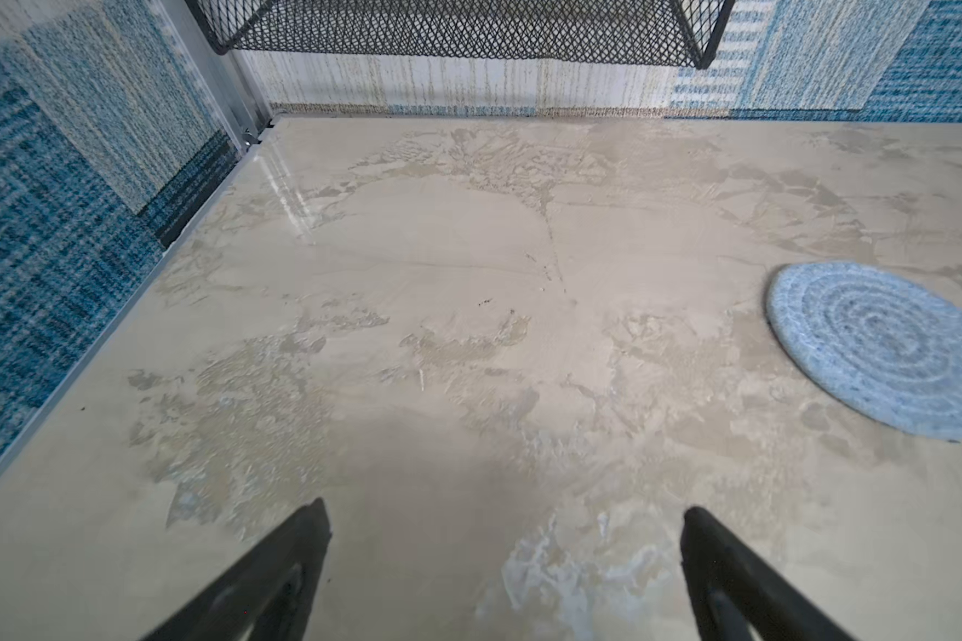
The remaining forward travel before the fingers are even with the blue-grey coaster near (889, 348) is 0.102 metres.
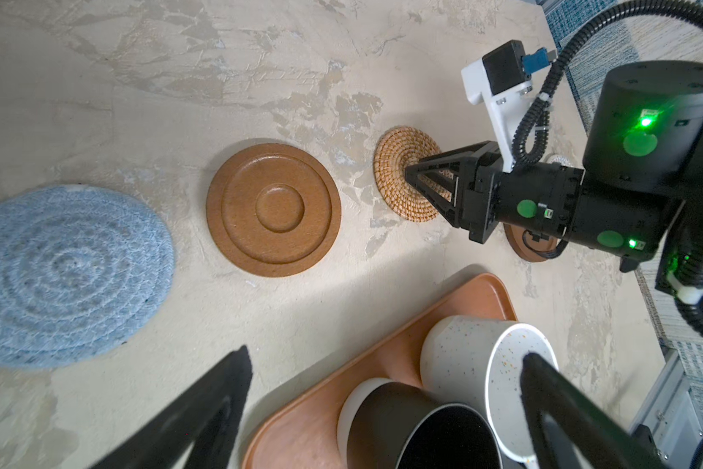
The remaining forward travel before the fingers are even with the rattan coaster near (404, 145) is 0.263 metres.
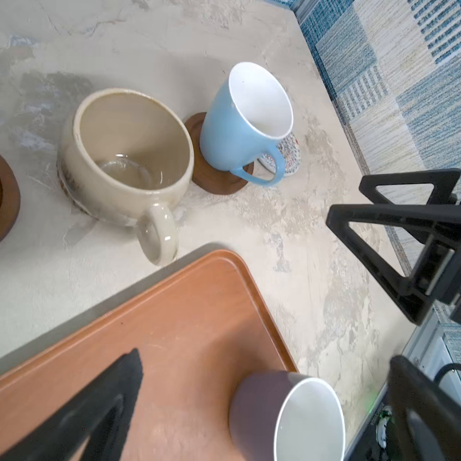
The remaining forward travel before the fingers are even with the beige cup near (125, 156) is 0.214 metres.
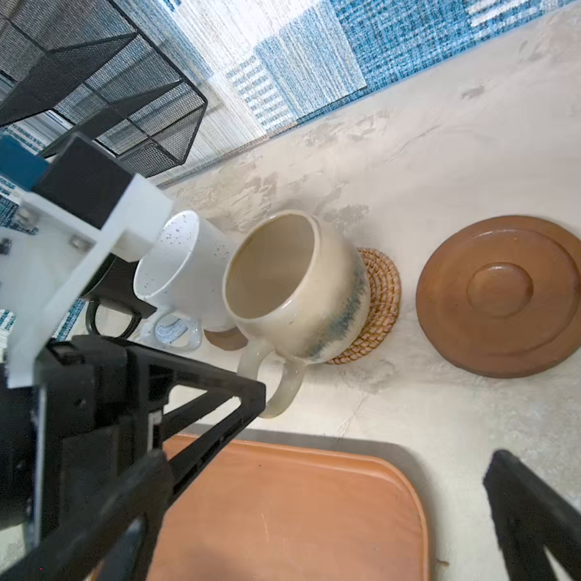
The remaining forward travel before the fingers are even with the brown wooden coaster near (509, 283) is 0.134 metres.
